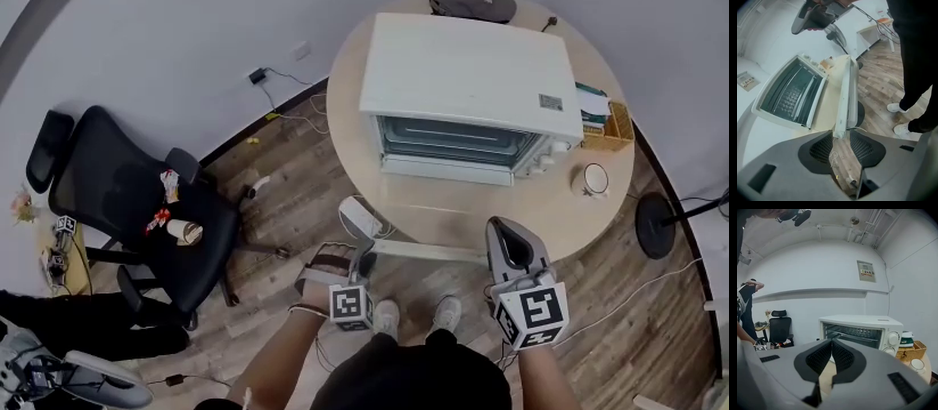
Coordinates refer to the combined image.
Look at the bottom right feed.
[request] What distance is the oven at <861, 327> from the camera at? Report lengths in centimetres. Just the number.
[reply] 23.4
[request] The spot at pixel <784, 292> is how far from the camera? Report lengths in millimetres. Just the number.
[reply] 1021
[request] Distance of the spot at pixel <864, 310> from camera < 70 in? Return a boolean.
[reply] True
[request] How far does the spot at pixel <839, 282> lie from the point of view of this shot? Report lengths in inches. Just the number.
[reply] 43.7
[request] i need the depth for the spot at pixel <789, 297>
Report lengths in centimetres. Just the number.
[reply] 111.3
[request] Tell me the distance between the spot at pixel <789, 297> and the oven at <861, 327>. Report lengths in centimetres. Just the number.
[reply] 153.1
